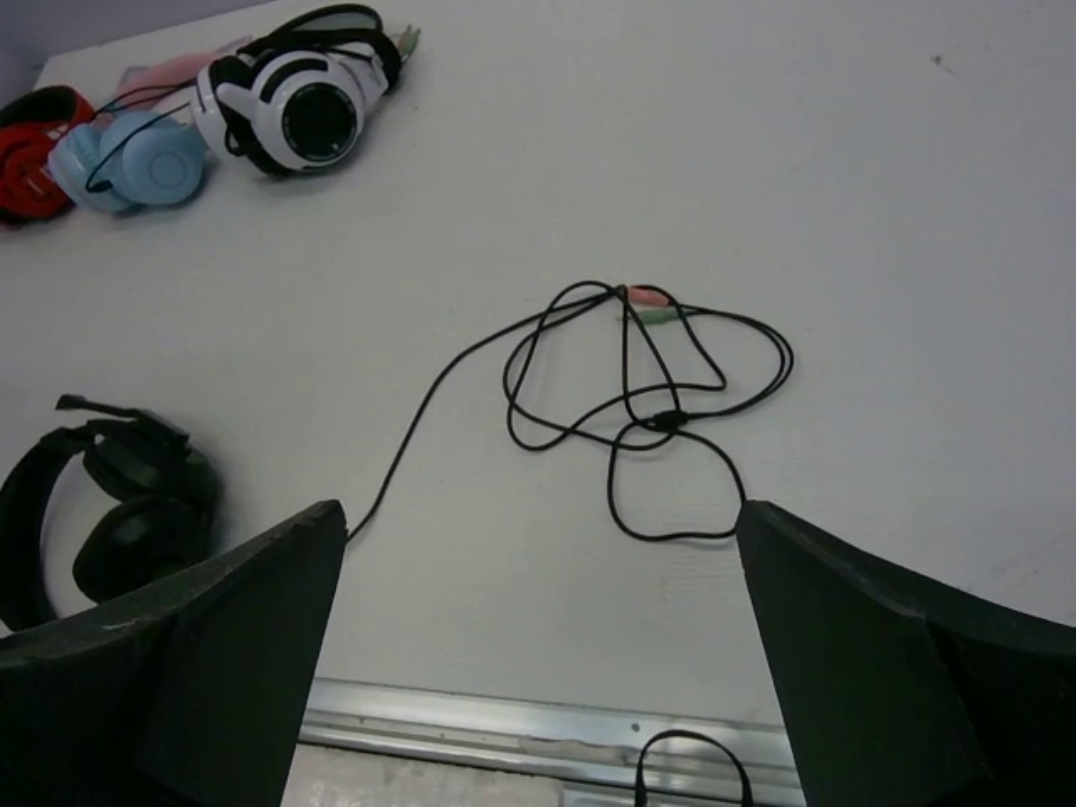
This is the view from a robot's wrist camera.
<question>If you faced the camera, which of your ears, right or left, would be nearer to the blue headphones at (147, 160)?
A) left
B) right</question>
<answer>B</answer>
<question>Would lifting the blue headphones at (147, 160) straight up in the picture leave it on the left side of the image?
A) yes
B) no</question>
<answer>A</answer>
